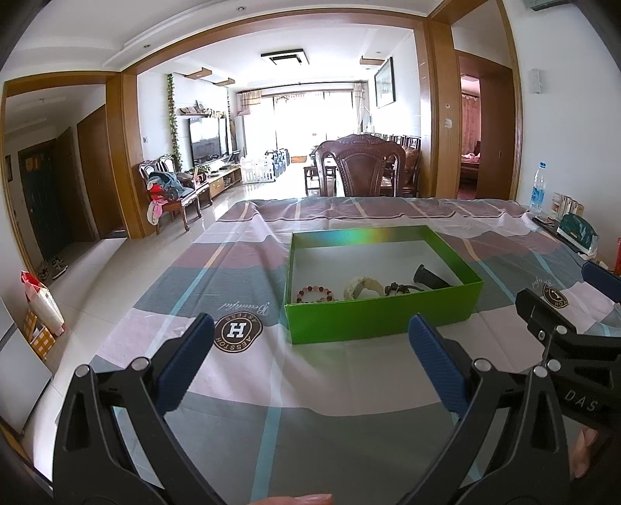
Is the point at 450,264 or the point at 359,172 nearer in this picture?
the point at 450,264

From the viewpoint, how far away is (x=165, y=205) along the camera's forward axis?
102.82 inches

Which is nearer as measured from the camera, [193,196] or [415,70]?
[415,70]

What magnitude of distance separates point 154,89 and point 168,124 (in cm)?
70.0

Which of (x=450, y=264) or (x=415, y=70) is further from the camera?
(x=415, y=70)

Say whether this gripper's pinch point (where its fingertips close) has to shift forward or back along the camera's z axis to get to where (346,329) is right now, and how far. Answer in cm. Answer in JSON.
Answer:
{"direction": "forward", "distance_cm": 16.0}

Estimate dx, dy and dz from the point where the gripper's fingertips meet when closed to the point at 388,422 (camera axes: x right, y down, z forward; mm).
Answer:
(81, 151, 61)

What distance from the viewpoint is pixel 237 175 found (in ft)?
15.832

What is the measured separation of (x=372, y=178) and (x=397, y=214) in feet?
1.532

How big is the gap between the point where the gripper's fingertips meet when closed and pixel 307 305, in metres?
0.143

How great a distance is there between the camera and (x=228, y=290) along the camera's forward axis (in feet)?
1.364

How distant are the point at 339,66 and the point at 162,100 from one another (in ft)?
11.336

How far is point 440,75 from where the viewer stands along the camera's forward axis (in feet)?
5.341

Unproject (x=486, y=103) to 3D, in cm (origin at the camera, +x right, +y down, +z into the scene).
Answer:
(243.5, -198.3, 219.0)

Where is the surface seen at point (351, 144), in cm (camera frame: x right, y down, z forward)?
(19.3, -49.3, 107.9)

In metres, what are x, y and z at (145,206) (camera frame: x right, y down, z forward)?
(-2.259, -0.536, 2.652)

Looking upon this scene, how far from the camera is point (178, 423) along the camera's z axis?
7.28 inches

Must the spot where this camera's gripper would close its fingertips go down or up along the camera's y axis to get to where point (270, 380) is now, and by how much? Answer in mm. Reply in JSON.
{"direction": "down", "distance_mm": 126}

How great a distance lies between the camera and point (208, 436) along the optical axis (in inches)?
6.96

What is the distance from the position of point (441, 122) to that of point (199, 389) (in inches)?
101.00

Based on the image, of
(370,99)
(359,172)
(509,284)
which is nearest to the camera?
(509,284)

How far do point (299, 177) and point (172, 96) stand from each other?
3.020m

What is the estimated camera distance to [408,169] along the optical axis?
100.29 inches

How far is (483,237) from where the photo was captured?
52.1 centimetres

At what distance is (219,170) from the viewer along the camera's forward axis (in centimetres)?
437.9

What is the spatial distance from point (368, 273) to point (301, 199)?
20.49 inches

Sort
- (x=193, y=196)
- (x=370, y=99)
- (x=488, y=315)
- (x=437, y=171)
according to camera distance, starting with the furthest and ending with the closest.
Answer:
1. (x=370, y=99)
2. (x=193, y=196)
3. (x=437, y=171)
4. (x=488, y=315)
